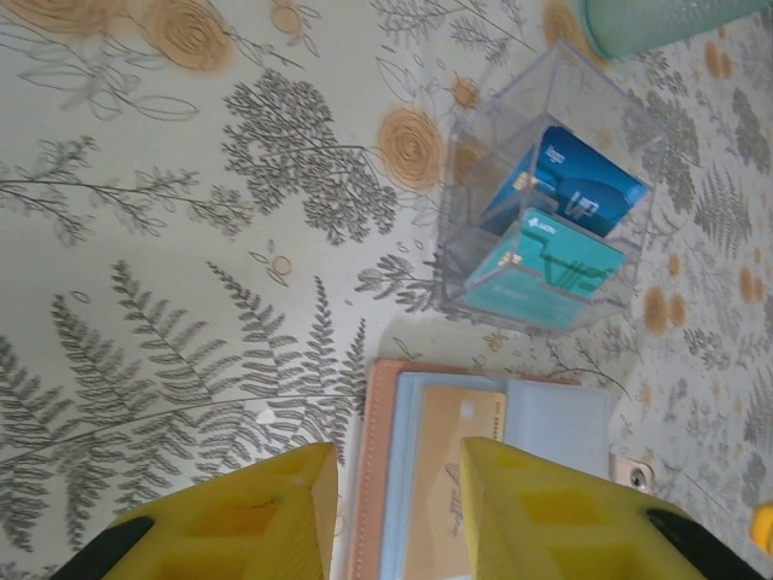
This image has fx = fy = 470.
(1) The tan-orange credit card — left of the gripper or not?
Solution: no
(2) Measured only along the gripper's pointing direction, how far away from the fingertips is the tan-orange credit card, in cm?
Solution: 10.5 cm
